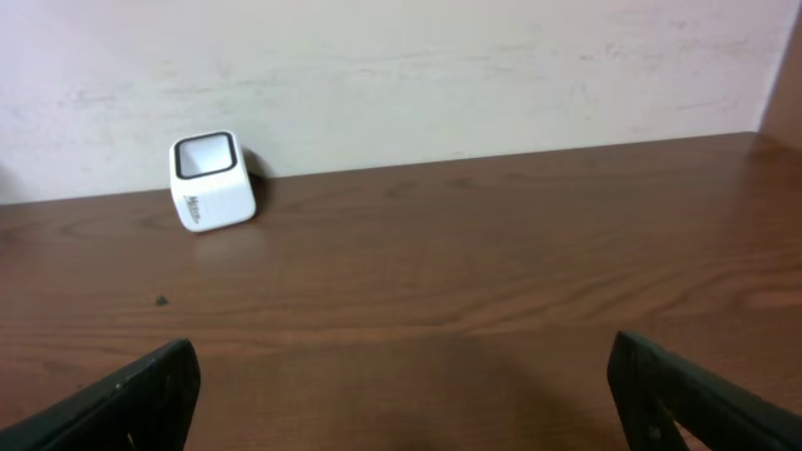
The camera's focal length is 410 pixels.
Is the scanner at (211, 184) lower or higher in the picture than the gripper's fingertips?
The scanner at (211, 184) is higher in the picture.

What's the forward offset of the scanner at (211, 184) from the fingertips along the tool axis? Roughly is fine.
Around 37 centimetres forward.

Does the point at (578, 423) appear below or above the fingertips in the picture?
The point at (578, 423) appears below the fingertips in the picture.

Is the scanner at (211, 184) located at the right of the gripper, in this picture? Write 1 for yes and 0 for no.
0

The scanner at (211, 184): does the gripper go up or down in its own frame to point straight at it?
You'd move down.

